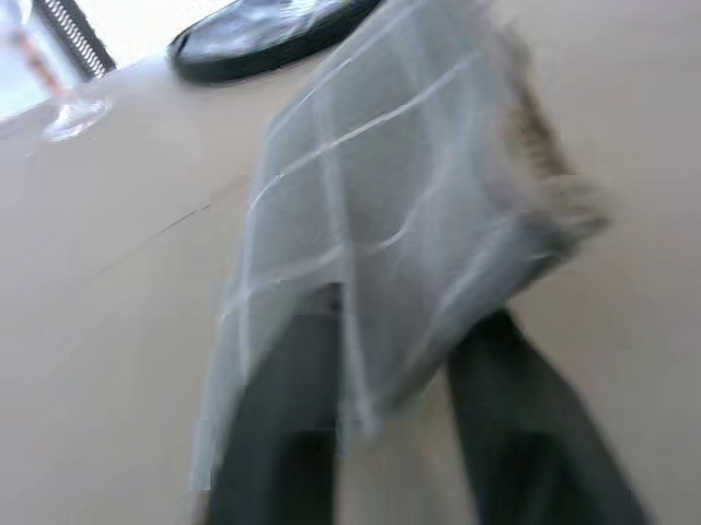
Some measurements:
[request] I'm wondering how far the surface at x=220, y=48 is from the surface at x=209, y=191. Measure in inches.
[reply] 8.5 in
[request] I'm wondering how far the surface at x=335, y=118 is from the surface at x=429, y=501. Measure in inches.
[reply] 4.7 in
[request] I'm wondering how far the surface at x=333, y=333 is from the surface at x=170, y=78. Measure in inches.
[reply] 18.1 in
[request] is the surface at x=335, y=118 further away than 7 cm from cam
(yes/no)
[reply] yes
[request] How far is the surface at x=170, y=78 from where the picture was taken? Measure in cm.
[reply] 44.0 cm
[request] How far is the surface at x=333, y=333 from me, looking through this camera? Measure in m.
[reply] 0.071 m
